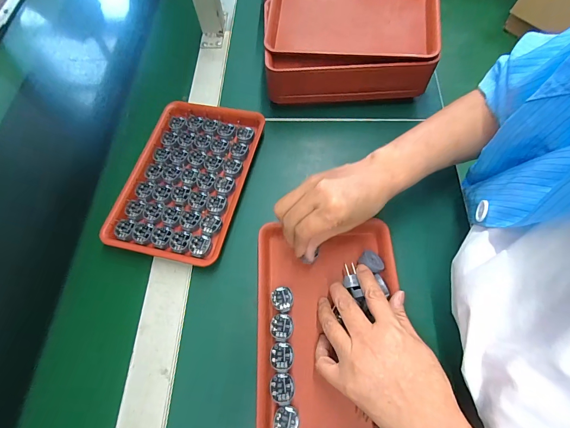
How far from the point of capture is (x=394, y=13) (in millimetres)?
472

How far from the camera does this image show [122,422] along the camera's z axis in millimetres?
326

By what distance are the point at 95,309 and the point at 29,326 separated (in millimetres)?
156

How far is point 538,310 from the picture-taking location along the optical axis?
223 millimetres

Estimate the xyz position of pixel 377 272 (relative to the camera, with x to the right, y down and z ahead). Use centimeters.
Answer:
(10.5, 6.7, 36.3)

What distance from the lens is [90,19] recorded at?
1434mm

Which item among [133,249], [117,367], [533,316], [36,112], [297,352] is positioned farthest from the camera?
[117,367]

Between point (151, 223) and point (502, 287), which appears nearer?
point (502, 287)

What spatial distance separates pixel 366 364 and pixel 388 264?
12.7cm

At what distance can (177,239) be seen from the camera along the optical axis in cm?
40.1

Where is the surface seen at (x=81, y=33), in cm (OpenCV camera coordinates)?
(-92.7, -82.1, 145.9)

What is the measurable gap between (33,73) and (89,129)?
0.649 ft

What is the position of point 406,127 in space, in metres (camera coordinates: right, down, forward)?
(0.183, -0.130, 0.482)

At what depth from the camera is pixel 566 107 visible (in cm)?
22.6

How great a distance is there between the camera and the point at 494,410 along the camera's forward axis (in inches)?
9.96

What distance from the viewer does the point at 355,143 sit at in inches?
18.24

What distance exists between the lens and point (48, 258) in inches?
34.72

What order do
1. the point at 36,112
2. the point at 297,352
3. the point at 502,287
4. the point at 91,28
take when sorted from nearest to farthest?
the point at 502,287 < the point at 297,352 < the point at 36,112 < the point at 91,28

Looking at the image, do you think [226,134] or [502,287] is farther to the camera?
[226,134]

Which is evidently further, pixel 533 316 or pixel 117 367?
pixel 117 367

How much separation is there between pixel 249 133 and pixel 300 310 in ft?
0.848

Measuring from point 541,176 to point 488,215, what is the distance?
0.052m

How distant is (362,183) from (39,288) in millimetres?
949
